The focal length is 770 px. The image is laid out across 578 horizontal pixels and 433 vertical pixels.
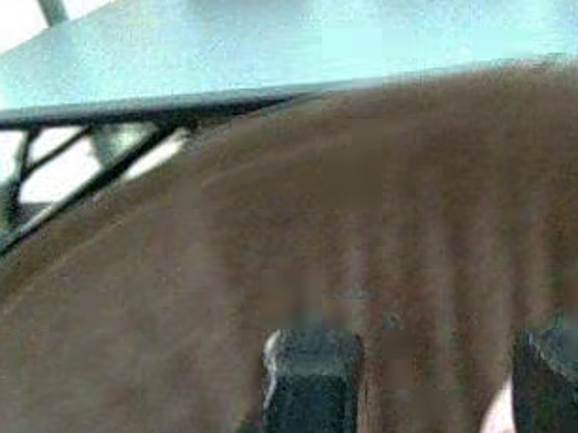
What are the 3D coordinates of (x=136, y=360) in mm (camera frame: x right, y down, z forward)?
(-104, 100, 530)

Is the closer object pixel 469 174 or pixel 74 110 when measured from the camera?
pixel 469 174

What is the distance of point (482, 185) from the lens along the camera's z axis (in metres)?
0.495

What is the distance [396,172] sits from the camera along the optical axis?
52.3 cm

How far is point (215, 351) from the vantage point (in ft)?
1.760

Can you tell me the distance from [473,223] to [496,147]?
5.3 cm

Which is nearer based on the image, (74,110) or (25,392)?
(25,392)

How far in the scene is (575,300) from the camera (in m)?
0.458

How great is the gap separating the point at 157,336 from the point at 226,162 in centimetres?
13.7

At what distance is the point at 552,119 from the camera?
1.613ft

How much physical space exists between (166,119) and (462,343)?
15.32 inches

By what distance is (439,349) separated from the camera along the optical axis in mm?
495

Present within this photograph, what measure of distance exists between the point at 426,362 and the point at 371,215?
107mm

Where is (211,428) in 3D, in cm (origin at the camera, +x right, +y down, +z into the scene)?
(-5.4, 15.1, 53.5)

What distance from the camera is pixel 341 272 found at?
1.714ft

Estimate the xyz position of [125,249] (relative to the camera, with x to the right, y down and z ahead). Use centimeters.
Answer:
(-11.4, 2.5, 55.2)

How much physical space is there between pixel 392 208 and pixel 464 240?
5.5 centimetres

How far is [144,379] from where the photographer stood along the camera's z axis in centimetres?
52.8

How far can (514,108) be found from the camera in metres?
0.511

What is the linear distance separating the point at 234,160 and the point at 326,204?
84 mm
